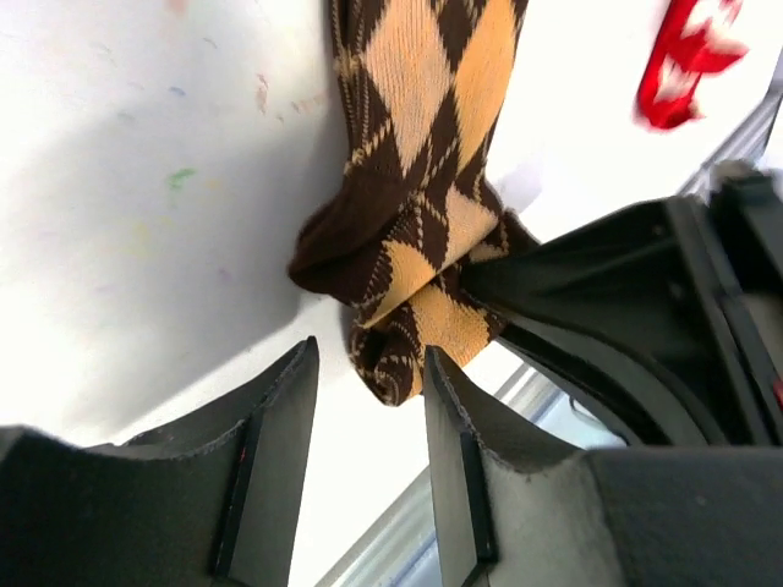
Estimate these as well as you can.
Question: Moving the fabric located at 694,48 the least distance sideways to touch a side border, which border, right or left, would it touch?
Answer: right

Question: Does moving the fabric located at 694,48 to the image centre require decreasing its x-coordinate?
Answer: yes

